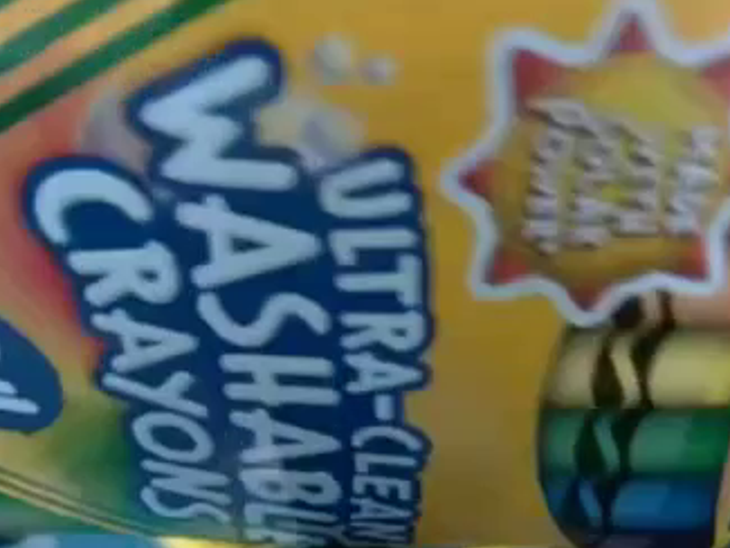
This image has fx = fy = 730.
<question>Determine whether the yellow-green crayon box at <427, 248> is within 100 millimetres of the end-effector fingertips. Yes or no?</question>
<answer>Yes.</answer>
